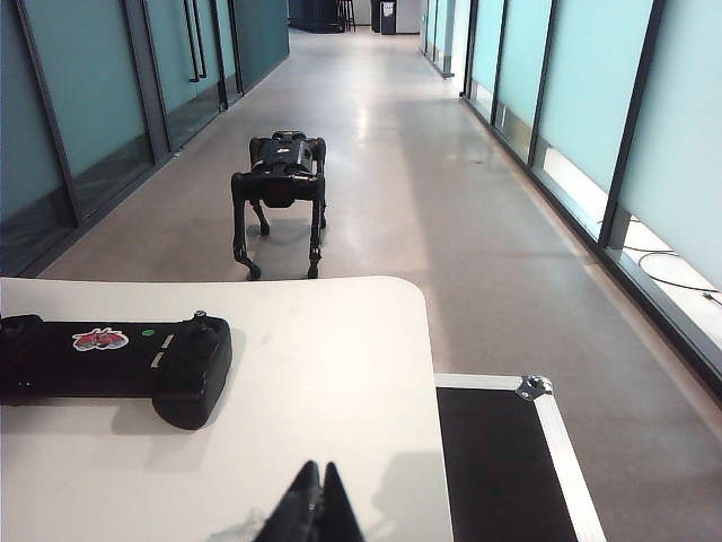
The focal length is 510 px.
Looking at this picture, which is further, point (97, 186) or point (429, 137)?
point (429, 137)

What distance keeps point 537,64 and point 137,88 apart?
2.245 meters

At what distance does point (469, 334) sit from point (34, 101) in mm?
1858

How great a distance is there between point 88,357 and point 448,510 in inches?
12.05

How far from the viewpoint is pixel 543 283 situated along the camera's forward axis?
6.340 feet

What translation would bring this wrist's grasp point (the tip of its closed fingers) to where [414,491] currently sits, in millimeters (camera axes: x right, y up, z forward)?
(41, -113, 253)

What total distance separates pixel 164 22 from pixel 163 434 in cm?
345.1

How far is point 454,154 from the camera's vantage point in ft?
11.285

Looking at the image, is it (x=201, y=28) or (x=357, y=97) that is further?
(x=357, y=97)

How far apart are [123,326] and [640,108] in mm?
1913

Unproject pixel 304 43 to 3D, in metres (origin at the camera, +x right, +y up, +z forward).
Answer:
(-0.881, 3.126, 7.136)

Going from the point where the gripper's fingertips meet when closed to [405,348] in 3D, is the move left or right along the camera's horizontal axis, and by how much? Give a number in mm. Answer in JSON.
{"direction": "right", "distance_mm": 44}

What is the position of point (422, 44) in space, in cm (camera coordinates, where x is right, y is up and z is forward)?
(74.8, 306.0, 701.9)

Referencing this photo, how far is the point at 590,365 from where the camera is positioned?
151.7 centimetres

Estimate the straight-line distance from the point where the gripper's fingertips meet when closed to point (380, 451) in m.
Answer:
0.299

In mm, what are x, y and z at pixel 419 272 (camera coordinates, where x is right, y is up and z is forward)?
(203, -13, 2015)

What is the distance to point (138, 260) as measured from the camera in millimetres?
2105

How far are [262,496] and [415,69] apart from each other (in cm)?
632.3

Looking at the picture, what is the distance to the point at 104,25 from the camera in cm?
250.4

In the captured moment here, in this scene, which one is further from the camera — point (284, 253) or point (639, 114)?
point (284, 253)

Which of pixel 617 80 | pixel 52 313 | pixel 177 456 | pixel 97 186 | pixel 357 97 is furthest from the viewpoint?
pixel 357 97

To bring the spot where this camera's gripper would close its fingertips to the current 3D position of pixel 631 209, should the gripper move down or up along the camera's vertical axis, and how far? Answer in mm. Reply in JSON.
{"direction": "up", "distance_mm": 258}

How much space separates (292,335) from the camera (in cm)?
49.4

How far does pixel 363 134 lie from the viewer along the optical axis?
3.840 metres

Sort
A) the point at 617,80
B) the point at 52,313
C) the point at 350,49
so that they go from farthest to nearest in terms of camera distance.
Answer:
the point at 350,49
the point at 617,80
the point at 52,313

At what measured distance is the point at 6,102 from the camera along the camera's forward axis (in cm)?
182.6

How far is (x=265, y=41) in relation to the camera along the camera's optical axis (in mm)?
5663
